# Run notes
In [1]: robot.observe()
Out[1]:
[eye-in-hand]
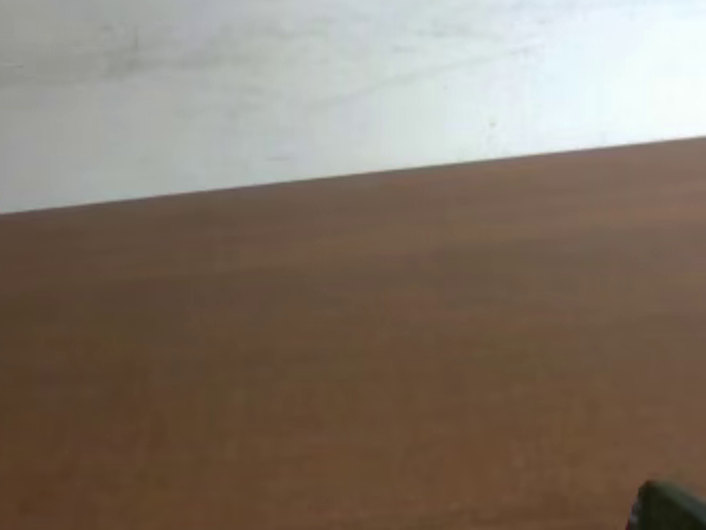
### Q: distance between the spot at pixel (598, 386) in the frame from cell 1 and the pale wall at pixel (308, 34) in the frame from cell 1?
The distance is about 36.6 cm.

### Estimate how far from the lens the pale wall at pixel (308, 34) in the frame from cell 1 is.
That's 57.0 cm.

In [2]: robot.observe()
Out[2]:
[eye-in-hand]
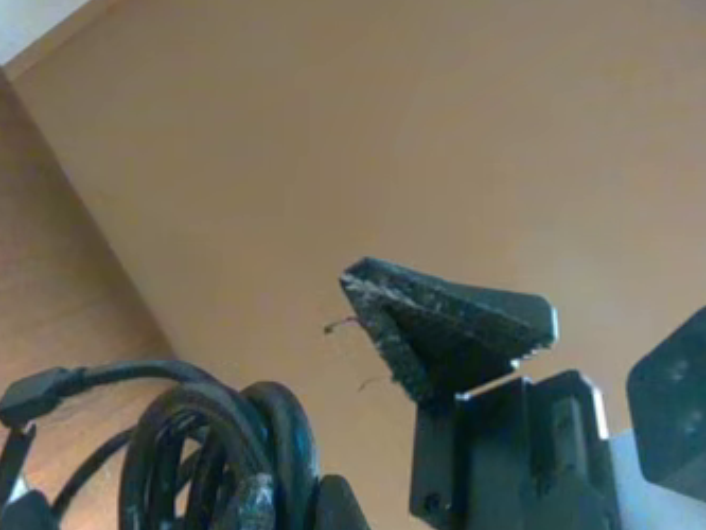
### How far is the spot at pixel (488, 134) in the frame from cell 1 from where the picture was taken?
62.0 cm.

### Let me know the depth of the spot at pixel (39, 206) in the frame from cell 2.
Close to 74.9 cm.

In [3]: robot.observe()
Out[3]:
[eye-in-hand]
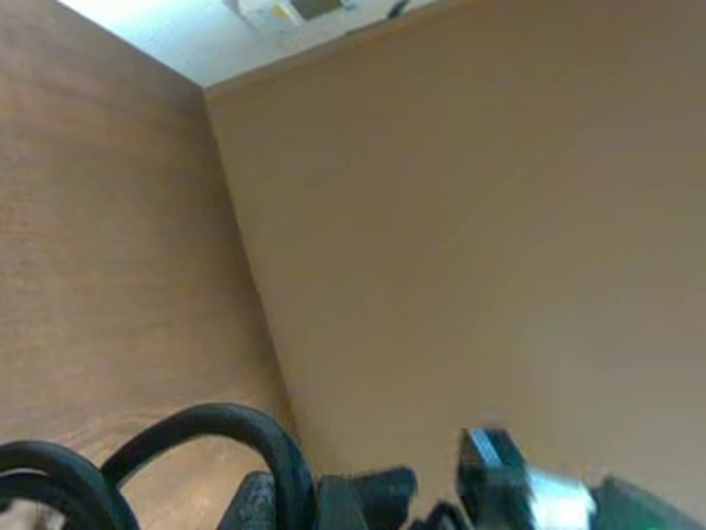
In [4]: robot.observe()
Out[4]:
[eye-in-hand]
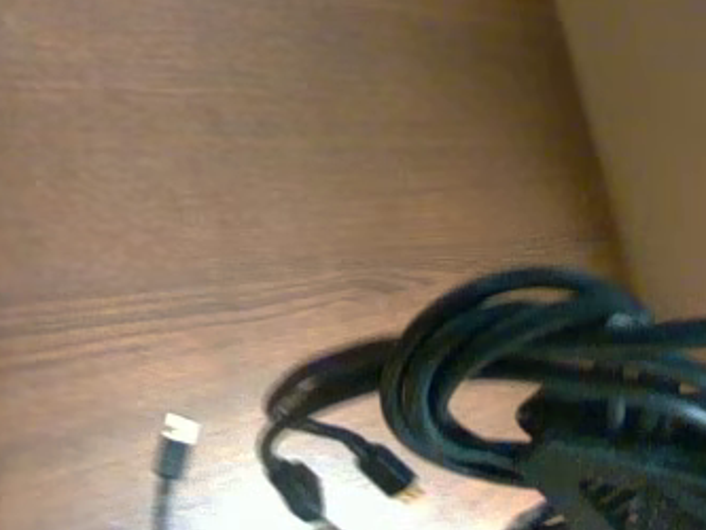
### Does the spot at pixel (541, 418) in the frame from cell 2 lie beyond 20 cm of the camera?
yes

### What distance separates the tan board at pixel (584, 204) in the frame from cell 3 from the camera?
I'd estimate 93.4 cm.

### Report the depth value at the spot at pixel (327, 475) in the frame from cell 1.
It's about 32.6 cm away.

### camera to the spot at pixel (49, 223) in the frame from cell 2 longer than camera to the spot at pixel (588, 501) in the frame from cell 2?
yes

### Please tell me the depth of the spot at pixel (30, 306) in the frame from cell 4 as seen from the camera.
Maybe 40.7 cm.

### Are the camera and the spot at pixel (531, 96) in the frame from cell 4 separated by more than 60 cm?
yes

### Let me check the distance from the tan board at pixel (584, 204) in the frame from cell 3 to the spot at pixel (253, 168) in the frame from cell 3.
Approximately 46.8 cm.

